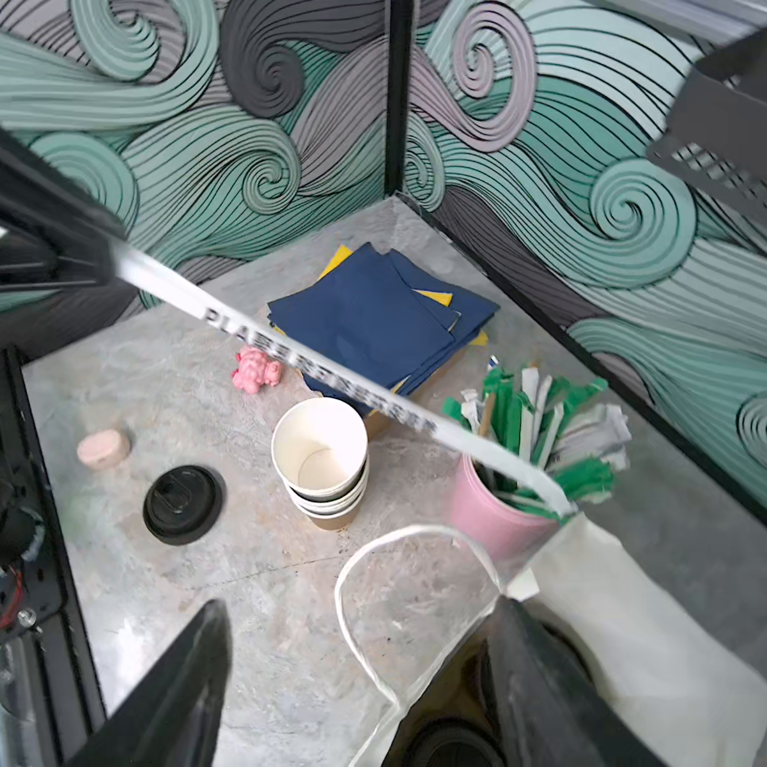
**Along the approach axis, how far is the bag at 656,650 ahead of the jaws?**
0.105 metres

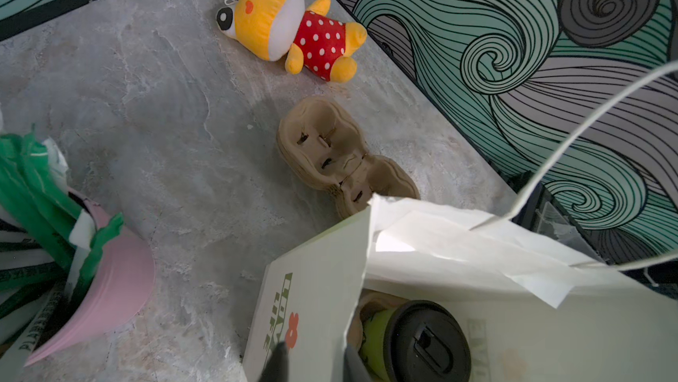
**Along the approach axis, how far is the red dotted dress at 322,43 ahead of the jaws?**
0.388 metres

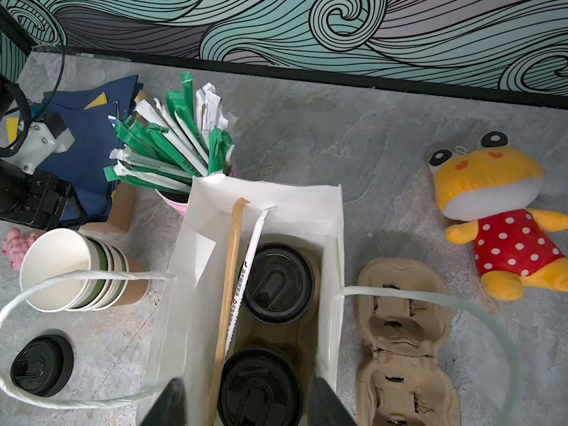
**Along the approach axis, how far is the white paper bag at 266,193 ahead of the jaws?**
0.144 metres

